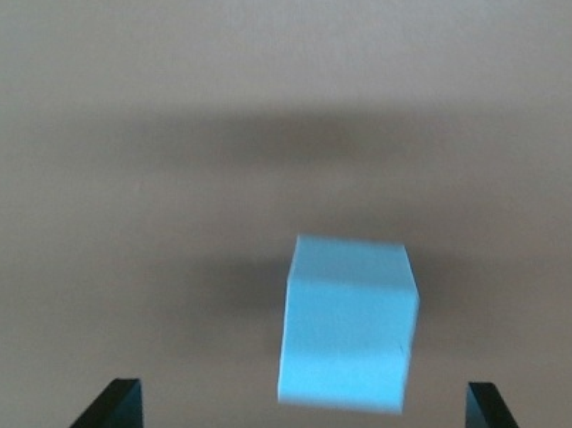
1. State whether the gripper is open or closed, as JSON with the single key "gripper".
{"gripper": "open"}
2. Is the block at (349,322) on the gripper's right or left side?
right
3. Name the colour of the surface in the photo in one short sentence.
The surface is greyish-brown.
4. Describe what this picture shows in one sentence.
A light blue block sits on a plain greyish-brown surface, with the dark tips of a gripper visible at the bottom edge.
